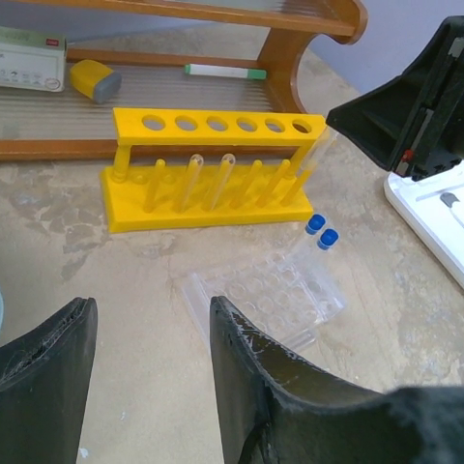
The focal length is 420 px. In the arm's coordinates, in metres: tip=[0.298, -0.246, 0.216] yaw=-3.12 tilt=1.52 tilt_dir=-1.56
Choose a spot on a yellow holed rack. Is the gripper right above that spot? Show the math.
Yellow holed rack: pixel (262, 200)
Going straight down, the gripper lands at: (100, 437)
Offset right in the picture ≈ 0.147 m
Offset up in the picture ≈ 0.239 m
Picture right, in the arm's axes = (cos(yaw), sin(yaw)) = (cos(-3.12), sin(-3.12)) = (-1.000, -0.022)
Picture up, in the arm's axes = (-sin(yaw), cos(yaw)) = (0.022, -1.000)
Move = offset right · picture right + offset up · picture up = 0.147 · (-1.000, -0.022) + 0.239 · (0.022, -1.000) = (-0.142, -0.242) m
New position = tip + move = (0.298, -0.246) + (-0.142, -0.242) = (0.156, -0.488) m
Length of the move = √((-0.142)² + (-0.242)²) = 0.281 m
Lined up (within 0.02 m)? 0.281 ≥ 0.02, so no
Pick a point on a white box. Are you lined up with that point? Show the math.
White box: pixel (6, 57)
Going straight down, the gripper lands at: (100, 437)
Offset right in the picture ≈ -0.142 m
Offset up in the picture ≈ 0.342 m
Picture right, in the arm's axes = (cos(yaw), sin(yaw)) = (cos(-3.12), sin(-3.12)) = (-1.000, -0.022)
Picture up, in the arm's axes = (-sin(yaw), cos(yaw)) = (0.022, -1.000)
Move = offset right · picture right + offset up · picture up = -0.142 · (-1.000, -0.022) + 0.342 · (0.022, -1.000) = (0.150, -0.339) m
New position = tip + move = (0.298, -0.246) + (0.150, -0.339) = (0.448, -0.585) m
Length of the move = √(0.150² + (-0.339)²) = 0.371 m
Lined up (within 0.02 m)? 0.371 ≥ 0.02, so no
